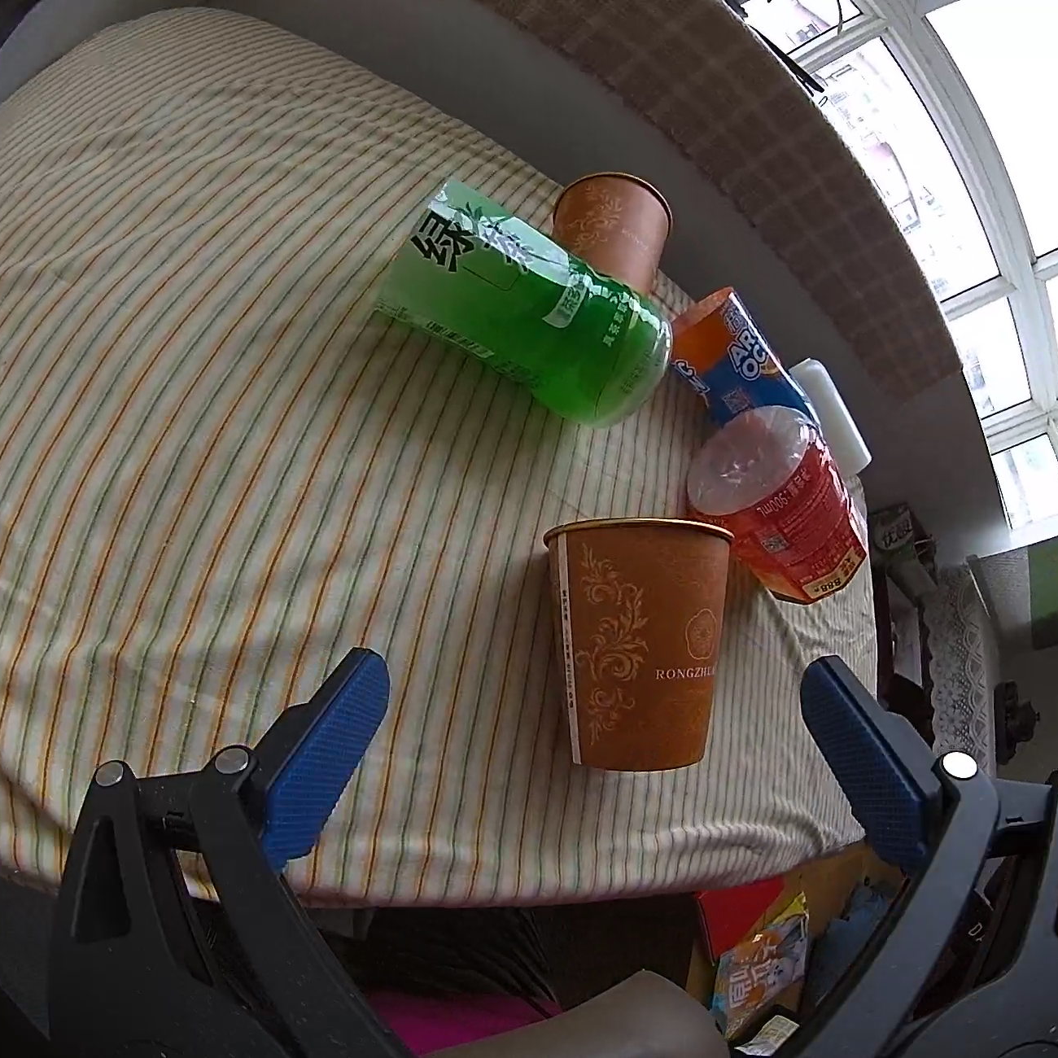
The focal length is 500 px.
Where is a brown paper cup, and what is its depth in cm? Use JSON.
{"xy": [641, 644], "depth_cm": 15.5}
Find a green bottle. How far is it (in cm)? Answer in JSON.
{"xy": [523, 310], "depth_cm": 17.2}
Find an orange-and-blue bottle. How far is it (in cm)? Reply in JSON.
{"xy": [739, 359], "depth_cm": 28.4}
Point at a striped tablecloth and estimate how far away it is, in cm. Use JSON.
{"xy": [181, 424], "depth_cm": 11.9}
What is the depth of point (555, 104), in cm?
31.8
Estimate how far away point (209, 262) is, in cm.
13.2
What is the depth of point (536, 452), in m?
0.22
